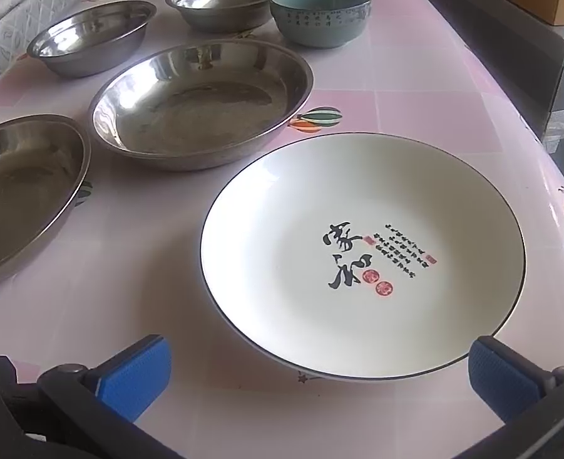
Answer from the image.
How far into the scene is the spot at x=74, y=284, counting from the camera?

I'd estimate 29.0 centimetres.

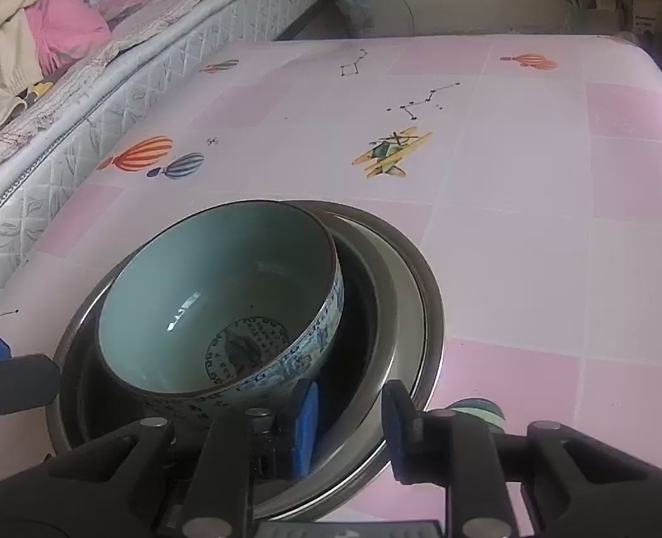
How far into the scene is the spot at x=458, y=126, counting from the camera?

I'd estimate 36.7 centimetres.

